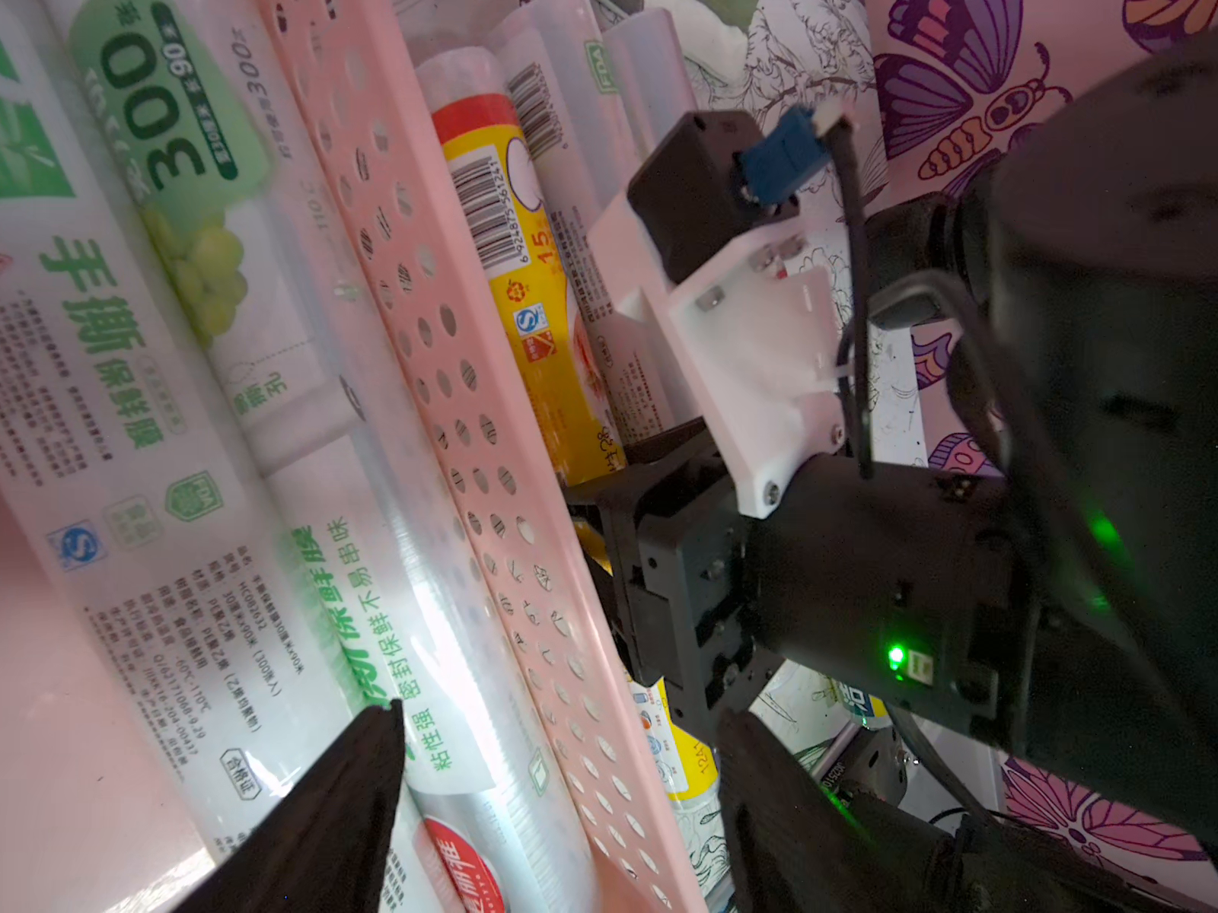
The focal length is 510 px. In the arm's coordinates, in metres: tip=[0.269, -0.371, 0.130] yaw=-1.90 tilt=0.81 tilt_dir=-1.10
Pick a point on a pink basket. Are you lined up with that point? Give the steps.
Pink basket: at (594, 705)
Going straight down, the gripper lands at: (429, 647)
Error right in the image ~ 0.039 m
Error up in the image ~ -0.015 m
Image right, in the arm's axes = (cos(yaw), sin(yaw)) = (cos(-1.90), sin(-1.90)) = (-0.323, -0.946)
Image up, in the arm's axes = (-sin(yaw), cos(yaw)) = (0.946, -0.323)
Move = error right * image right + error up * image up = 0.039 * (-0.323, -0.946) + (-0.015) * (0.946, -0.323) = (-0.027, -0.032) m
Target = tip + move = (0.269, -0.371) + (-0.027, -0.032) = (0.242, -0.403) m
Distance to move = sqrt((-0.027)**2 + (-0.032)**2) = 0.042 m
Lined up (within 0.02 m)? 0.042 >= 0.02, so no
